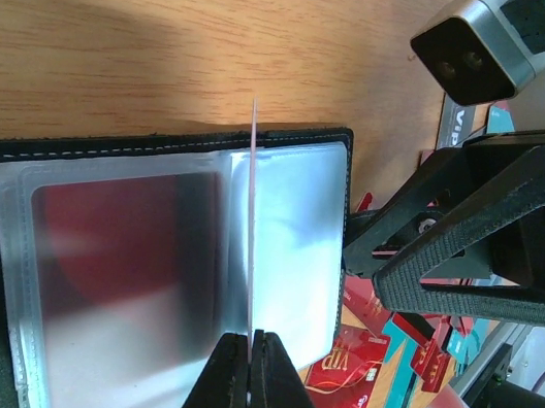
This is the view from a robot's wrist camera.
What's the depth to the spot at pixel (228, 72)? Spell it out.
thirteen centimetres
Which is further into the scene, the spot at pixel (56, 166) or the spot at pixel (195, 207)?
the spot at pixel (195, 207)
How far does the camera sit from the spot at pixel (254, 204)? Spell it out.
thirteen centimetres
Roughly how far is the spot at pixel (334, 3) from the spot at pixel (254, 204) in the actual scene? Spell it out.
nine centimetres
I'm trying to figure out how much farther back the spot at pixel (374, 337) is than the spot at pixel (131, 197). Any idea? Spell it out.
fourteen centimetres
